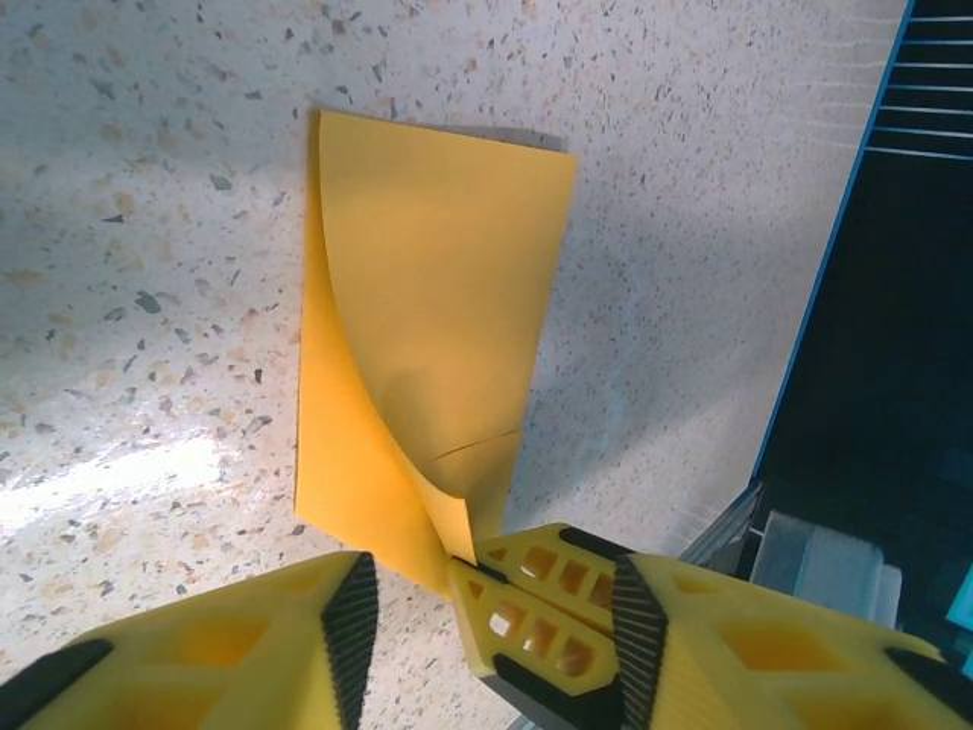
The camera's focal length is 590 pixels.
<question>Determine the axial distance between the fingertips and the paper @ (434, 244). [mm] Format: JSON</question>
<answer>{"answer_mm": 89}</answer>
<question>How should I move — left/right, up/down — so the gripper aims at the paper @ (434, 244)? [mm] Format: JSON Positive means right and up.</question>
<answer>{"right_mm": -17, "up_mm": 29}</answer>
